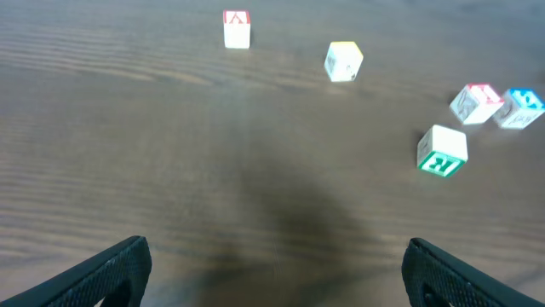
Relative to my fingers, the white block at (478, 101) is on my right.
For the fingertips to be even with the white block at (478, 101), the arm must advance 0.204 m.
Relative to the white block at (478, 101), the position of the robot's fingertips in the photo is lower.
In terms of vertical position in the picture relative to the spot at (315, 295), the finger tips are further up.
